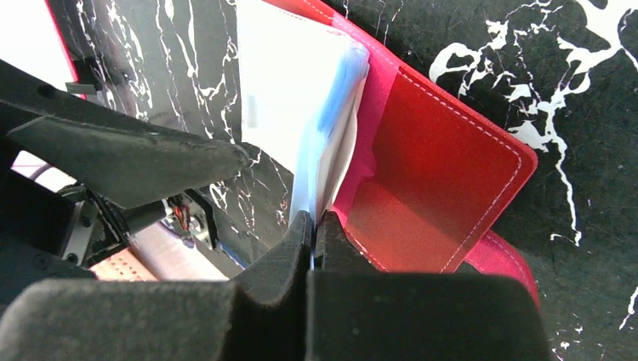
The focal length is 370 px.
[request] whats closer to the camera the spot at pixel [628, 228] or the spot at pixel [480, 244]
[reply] The spot at pixel [628, 228]
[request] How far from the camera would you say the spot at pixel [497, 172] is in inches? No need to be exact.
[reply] About 5 inches
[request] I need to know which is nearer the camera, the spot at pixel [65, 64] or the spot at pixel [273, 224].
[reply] The spot at pixel [273, 224]
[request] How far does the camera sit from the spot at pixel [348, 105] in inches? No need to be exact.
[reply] About 5 inches
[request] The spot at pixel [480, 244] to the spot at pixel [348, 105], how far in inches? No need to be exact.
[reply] About 3 inches
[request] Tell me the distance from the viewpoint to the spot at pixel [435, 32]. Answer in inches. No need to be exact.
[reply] About 5 inches
